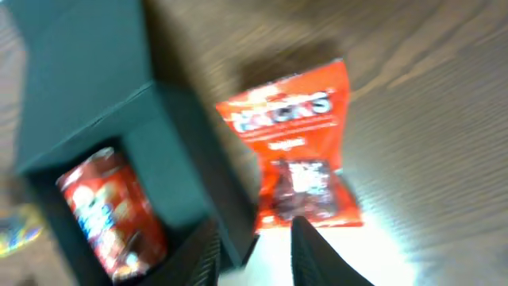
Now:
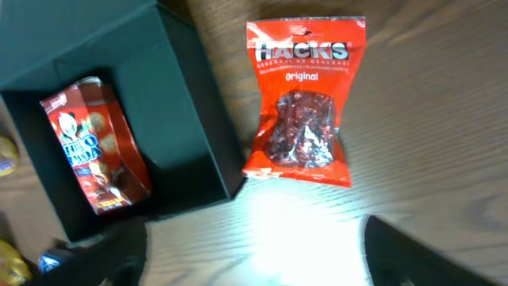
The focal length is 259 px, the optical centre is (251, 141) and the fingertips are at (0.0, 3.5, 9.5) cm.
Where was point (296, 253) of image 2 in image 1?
out of view
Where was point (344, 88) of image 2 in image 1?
[335, 142]
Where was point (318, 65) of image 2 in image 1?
[300, 126]
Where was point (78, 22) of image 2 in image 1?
[85, 106]
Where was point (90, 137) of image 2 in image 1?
[105, 207]
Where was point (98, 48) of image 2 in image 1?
[104, 125]
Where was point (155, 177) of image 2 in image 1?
[170, 236]
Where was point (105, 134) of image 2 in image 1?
[119, 201]
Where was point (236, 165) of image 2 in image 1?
[246, 223]
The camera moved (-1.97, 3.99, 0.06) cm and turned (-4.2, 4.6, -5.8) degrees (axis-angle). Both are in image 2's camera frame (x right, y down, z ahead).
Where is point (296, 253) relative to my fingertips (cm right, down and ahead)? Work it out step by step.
In image 1: out of view, so can't triangulate
Depth by eye ≈ 31.2 cm
Right of the camera = (x - centre x) * depth / focal length = (296 - 251) * 31.2 / 259 = 5.4 cm
Down from the camera = (y - centre y) * depth / focal length = (253 - 141) * 31.2 / 259 = 13.5 cm
Offset = (right, down, depth) - fingertips = (5.4, 13.5, 31.2) - (0.0, 3.5, 9.5) = (5.4, 10.0, 21.7) cm
Between the fingers? no
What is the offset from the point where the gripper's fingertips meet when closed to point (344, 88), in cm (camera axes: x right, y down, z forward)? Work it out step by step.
In image 1: (335, 142)
Lens distortion: small
Without the rotation = (335, 142) rotated by (4.2, -4.6, 5.8) degrees = (313, 130)
Disparity in y = 130 - 88 = 42 px
Pixels from centre = 130 - 141 = -11 px
Depth = (focal length * move down - pixels from centre * move ahead) / disparity = (259 * 3.99 - (-11) * 0.06) / 42 = (1033.41 - (-0.66)) / 42 = 1034.07 / 42 = 24.6 cm
Right of the camera = (x - centre x) * depth / focal length = (344 - 251) * 24.6 / 259 = 8.8 cm
Down from the camera = (y - centre y) * depth / focal length = (88 - 141) * 24.6 / 259 = -5.0 cm
Offset = (right, down, depth) - fingertips = (8.8, -5.0, 24.6) - (0.0, 3.5, 9.5) = (8.8, -8.5, 15.1) cm
Between the fingers? no
